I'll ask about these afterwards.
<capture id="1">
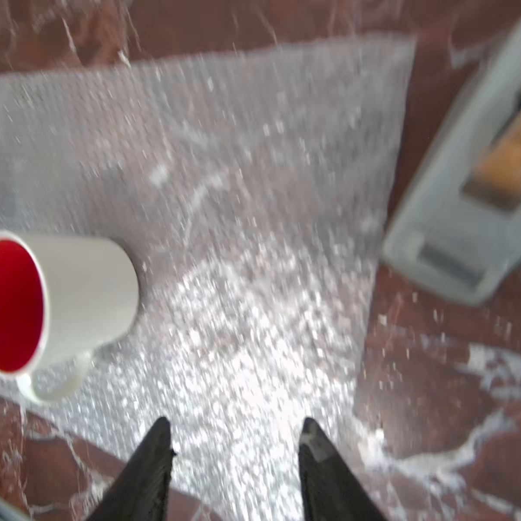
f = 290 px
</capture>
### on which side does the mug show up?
left

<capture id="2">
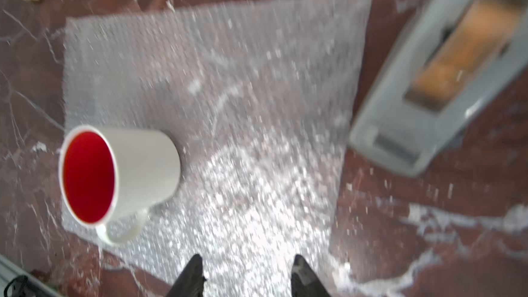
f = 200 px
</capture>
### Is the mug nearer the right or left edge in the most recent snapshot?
left

